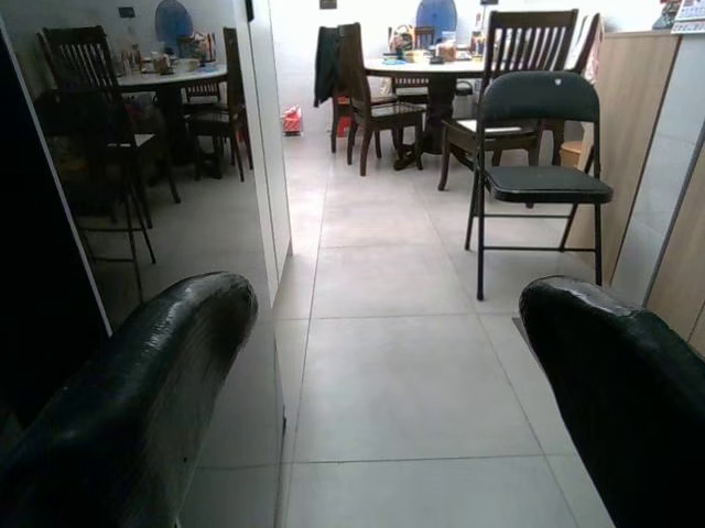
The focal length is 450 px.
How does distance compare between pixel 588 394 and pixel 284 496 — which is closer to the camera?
pixel 588 394

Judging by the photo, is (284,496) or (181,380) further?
(284,496)

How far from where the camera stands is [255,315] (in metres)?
0.107

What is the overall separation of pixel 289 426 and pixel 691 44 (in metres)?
1.478

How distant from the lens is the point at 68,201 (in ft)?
0.702

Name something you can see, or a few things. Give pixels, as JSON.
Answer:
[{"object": "dining table", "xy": [442, 67]}, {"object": "folding chair", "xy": [533, 166]}]

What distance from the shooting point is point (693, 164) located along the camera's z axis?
3.956ft

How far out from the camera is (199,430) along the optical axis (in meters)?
0.077

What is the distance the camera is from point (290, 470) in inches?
37.65

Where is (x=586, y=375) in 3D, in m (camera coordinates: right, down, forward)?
(0.042, 0.021, 0.080)

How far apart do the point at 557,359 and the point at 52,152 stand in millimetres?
224

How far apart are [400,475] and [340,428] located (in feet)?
0.590

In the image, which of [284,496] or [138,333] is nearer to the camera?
[138,333]

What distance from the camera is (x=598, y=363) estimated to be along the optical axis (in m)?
0.076

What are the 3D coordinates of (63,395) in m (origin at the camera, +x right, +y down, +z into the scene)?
(-0.038, 0.018, 0.057)

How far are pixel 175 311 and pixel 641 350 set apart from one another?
7.5 centimetres

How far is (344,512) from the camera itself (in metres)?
0.878

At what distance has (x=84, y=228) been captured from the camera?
0.738ft
